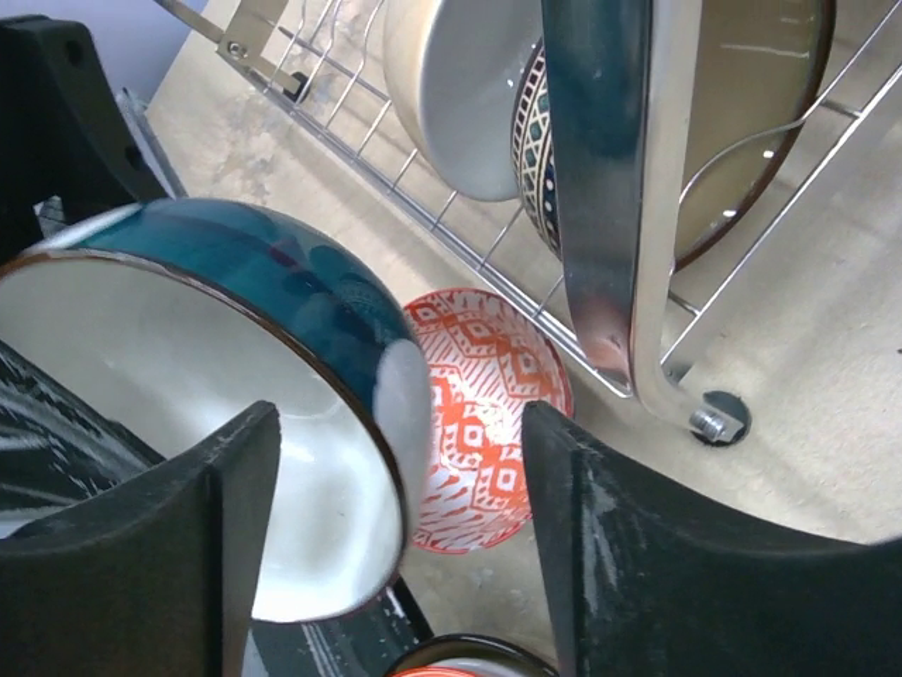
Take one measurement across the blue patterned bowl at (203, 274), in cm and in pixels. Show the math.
Actual size: about 9.9 cm
Opposite edges: (100, 217), (407, 544)
Apparent size = sqrt((407 - 100)^2 + (544 - 217)^2) = 449 px
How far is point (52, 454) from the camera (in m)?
0.138
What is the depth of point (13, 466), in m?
0.143
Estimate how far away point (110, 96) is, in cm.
18.4
